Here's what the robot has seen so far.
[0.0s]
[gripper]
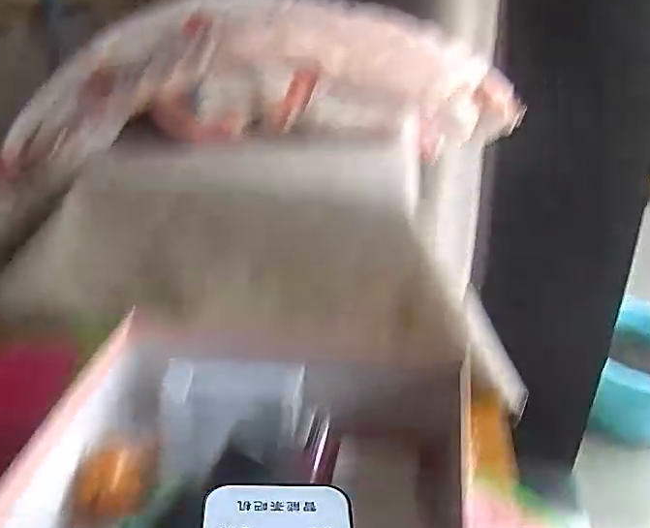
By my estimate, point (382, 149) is 0.552 meters from the camera.
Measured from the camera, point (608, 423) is 1.316 meters away.
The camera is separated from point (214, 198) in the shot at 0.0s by 0.493 meters.
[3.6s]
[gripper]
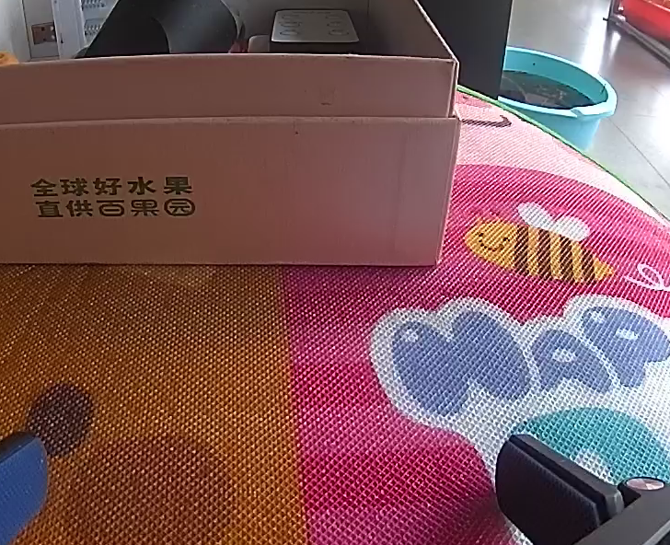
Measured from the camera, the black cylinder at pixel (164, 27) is 0.227 meters away.
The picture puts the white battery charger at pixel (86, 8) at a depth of 0.308 meters.
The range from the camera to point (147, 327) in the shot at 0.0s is 0.407 meters.
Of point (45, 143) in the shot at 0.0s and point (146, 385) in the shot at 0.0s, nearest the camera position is point (146, 385) in the shot at 0.0s.
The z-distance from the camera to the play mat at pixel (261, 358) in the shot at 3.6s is 0.181 meters.
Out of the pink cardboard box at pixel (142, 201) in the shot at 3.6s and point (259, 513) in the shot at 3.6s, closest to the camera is point (259, 513) in the shot at 3.6s.
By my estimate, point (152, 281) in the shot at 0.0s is 0.517 meters from the camera.
